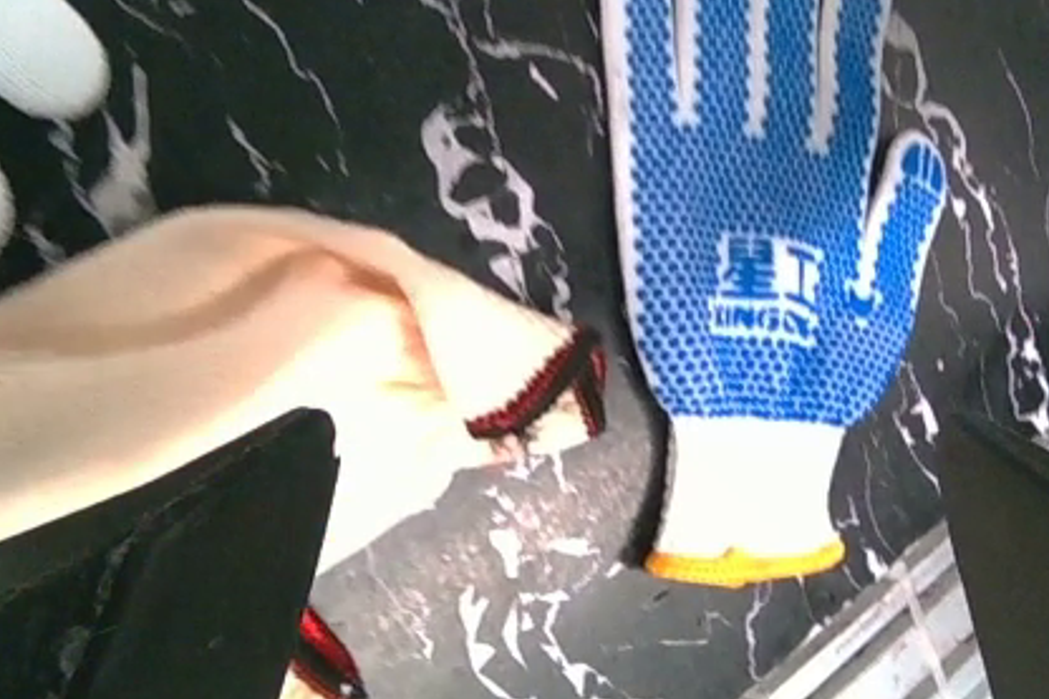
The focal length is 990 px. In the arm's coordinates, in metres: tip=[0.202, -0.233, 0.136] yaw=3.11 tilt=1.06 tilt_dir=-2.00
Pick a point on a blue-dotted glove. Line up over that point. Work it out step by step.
Blue-dotted glove: at (772, 276)
Where the gripper would land: (395, 410)
Error right in the picture ≈ 0.122 m
Error up in the picture ≈ 0.039 m
Picture right, in the arm's axes = (cos(yaw), sin(yaw)) = (cos(3.11), sin(3.11)) = (-1.000, 0.032)
Picture up, in the arm's axes = (-sin(yaw), cos(yaw)) = (-0.032, -1.000)
Move = error right × picture right + error up × picture up = 0.122 × (-1.000, 0.032) + 0.039 × (-0.032, -1.000) = (-0.123, -0.035) m
Target = tip + move = (0.202, -0.233) + (-0.123, -0.035) = (0.079, -0.268) m
Distance to move = √((-0.123)² + (-0.035)²) = 0.128 m
Already lined up (within 0.02 m)? 0.128 ≥ 0.02, so no
